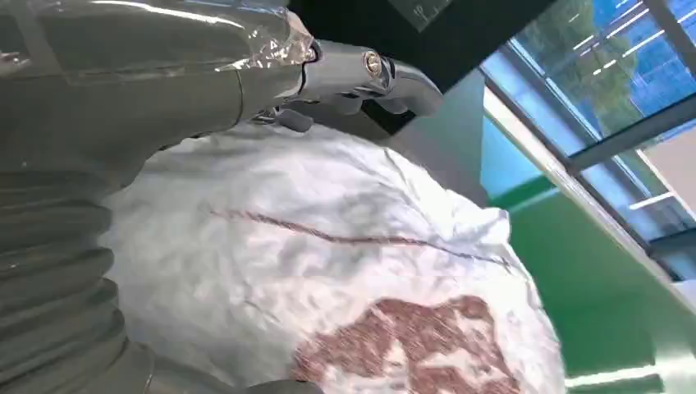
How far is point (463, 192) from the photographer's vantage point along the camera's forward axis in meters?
0.30

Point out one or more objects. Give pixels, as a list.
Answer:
- parcel (369,272)
